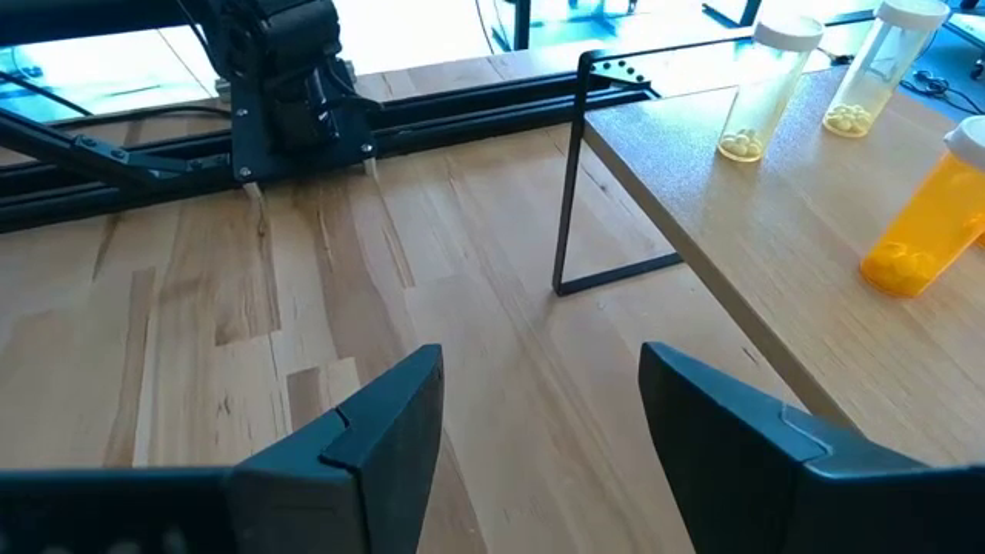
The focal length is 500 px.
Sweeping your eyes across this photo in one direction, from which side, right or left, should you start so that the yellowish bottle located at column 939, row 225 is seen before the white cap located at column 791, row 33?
right

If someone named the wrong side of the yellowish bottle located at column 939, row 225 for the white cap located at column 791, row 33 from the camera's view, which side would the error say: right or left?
right

